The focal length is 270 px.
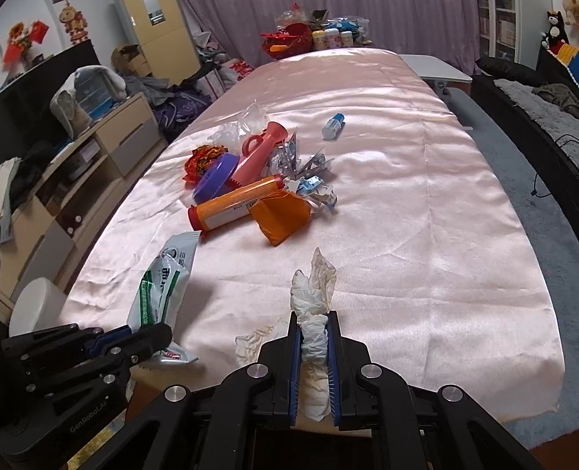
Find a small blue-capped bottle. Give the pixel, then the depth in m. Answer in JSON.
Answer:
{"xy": [333, 126], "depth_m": 0.329}

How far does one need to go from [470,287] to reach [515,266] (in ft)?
0.163

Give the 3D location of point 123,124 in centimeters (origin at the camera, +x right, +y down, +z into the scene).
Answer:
(-103.6, -70.5, 131.3)

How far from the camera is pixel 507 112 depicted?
0.837m

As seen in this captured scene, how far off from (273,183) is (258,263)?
7.8 centimetres

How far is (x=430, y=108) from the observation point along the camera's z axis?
345mm

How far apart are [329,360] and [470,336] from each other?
10.6 cm

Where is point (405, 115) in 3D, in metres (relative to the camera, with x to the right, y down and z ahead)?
(0.166, -0.181, 0.337)

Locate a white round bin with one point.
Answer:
[38,304]

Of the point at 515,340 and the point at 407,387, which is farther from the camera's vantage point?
the point at 515,340

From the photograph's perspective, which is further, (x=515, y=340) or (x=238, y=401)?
(x=515, y=340)

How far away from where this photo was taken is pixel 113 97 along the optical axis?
1.298 m

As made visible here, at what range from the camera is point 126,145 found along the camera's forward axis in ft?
4.477

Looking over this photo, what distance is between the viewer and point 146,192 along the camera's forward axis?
1.231 feet

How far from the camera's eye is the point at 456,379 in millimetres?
114

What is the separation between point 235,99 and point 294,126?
0.322 meters

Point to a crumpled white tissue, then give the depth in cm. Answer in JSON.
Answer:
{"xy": [312, 292], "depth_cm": 12.1}

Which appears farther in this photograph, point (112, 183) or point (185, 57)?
point (185, 57)

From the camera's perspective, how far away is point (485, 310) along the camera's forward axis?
0.135 m

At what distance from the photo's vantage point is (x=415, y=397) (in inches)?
2.48
